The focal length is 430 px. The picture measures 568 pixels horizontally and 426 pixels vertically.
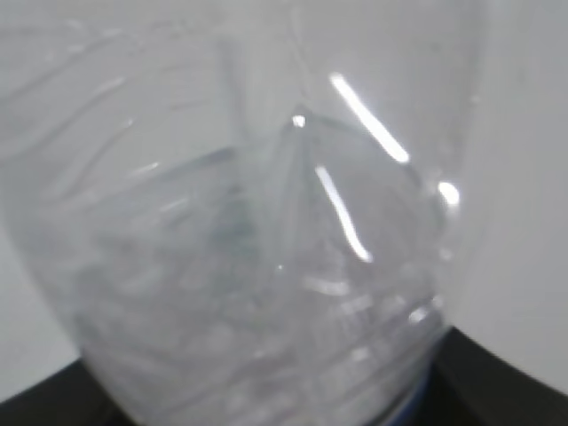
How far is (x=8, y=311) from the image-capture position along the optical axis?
22.3cm

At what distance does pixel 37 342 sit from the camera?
22.2 cm
